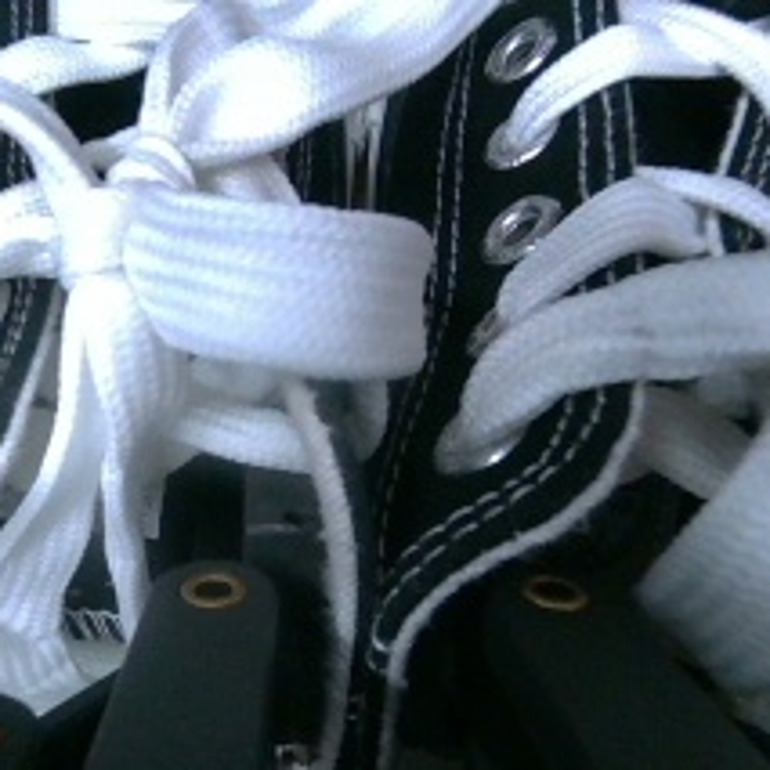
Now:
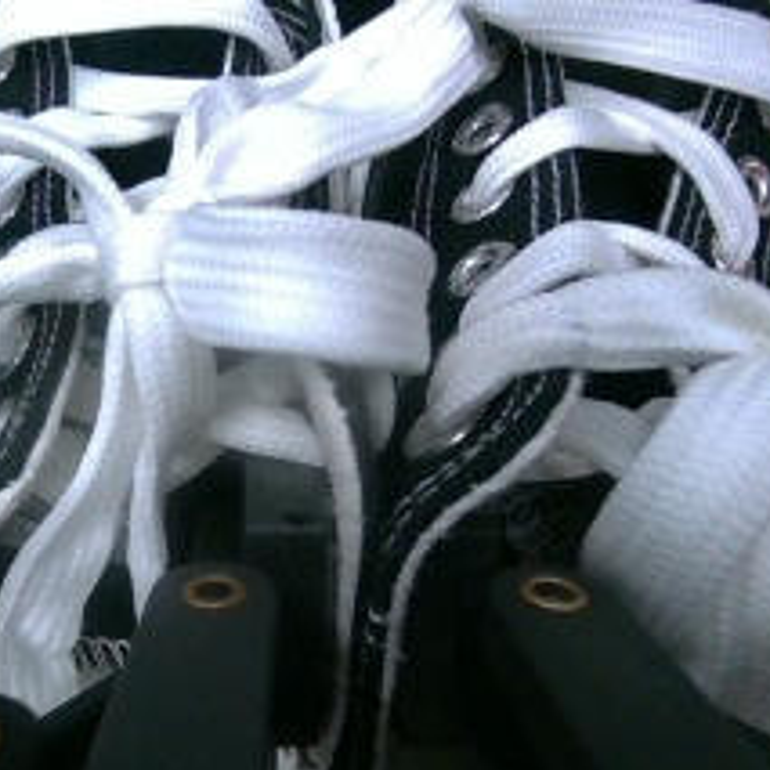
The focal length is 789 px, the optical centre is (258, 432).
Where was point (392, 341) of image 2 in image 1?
moved
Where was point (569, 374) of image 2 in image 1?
moved
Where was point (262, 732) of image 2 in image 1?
on the gripper
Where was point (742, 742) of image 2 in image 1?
on the gripper
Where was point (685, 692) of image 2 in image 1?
on the gripper
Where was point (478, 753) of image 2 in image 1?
on the gripper
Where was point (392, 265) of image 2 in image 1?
moved
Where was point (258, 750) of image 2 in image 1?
on the gripper
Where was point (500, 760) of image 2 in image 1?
on the gripper
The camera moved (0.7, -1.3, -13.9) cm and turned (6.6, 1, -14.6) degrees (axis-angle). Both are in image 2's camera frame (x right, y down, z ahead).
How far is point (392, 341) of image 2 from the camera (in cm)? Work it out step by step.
Same point in image 1: it moved, so can't triangulate
Depth by eye ≈ 8.2 cm
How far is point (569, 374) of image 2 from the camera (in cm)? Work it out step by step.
Same point in image 1: it moved, so can't triangulate
Depth by eye ≈ 8.6 cm
